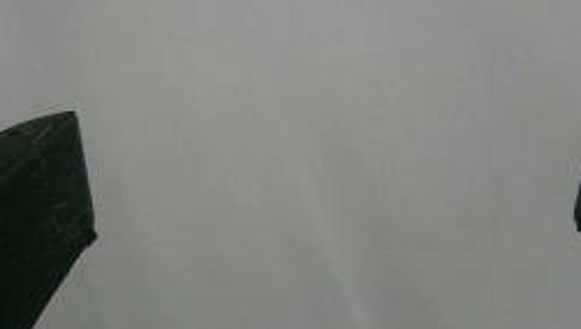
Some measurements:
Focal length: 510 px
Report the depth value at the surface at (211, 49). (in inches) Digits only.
9.3
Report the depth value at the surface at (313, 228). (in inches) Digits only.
8.4
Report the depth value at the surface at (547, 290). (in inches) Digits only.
8.2
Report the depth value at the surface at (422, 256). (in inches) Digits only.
8.3
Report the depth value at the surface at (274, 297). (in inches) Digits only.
8.0
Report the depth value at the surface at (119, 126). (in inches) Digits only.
8.8
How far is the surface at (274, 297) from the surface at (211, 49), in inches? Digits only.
4.6
